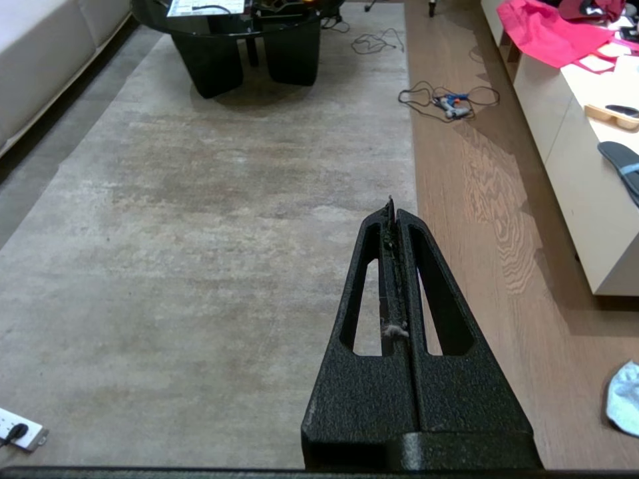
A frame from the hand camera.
* **range to the power strip located at x=3, y=422:** 1.11 meters
* **the spot at x=502, y=45 ↔ the power strip located at x=3, y=422 distance:** 2.46 meters
* **farther target (the spot at x=502, y=45, the spot at x=390, y=26):** the spot at x=390, y=26
* **the spot at x=148, y=313 camera distance:** 1.33 meters
* **camera range to the spot at x=130, y=88:** 2.22 meters
